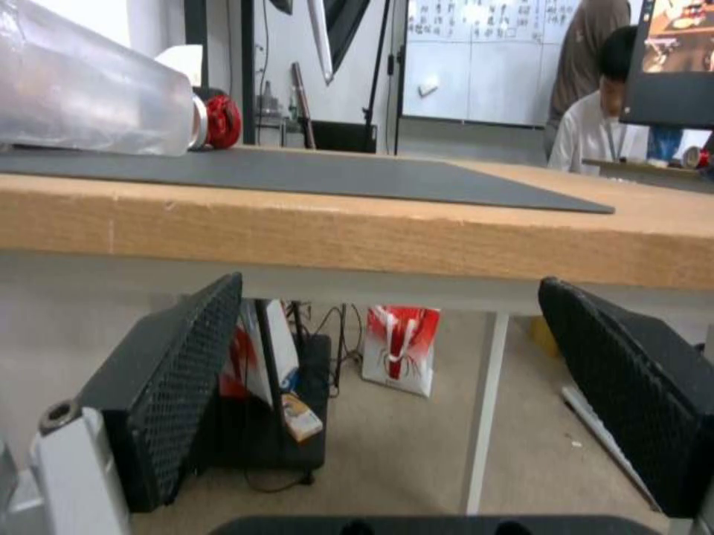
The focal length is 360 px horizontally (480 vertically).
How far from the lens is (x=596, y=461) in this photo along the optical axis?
1.25 metres

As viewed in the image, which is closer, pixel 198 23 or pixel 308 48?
pixel 198 23

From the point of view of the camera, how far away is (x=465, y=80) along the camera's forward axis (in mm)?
2438

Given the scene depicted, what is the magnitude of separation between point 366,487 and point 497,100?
84.55 inches

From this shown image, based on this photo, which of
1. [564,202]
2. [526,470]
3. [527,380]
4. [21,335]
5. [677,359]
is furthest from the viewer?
[527,380]

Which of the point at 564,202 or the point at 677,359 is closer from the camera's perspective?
the point at 677,359

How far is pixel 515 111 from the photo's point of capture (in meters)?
2.48

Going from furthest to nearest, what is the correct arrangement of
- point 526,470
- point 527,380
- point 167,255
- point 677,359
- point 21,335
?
point 527,380 → point 526,470 → point 21,335 → point 167,255 → point 677,359

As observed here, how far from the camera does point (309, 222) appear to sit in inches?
6.20

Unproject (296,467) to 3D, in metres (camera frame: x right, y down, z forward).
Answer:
(-0.184, 0.431, 1.041)

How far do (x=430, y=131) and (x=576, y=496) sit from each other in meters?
2.18

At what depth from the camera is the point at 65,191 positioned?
15.7 centimetres

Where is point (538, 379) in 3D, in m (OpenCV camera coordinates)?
(0.828, 0.384, 1.673)

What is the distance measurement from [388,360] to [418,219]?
4.431 feet

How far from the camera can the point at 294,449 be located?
42.14 inches

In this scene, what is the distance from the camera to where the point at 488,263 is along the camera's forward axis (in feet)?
0.53

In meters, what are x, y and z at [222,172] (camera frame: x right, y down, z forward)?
(-0.098, -0.052, 0.258)

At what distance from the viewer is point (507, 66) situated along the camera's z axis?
2.42 m

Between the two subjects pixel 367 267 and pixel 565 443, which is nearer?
pixel 367 267

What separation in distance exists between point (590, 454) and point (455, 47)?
6.422ft

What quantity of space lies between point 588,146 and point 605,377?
1.94 metres

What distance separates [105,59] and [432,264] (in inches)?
10.85

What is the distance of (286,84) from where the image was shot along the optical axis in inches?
104.78
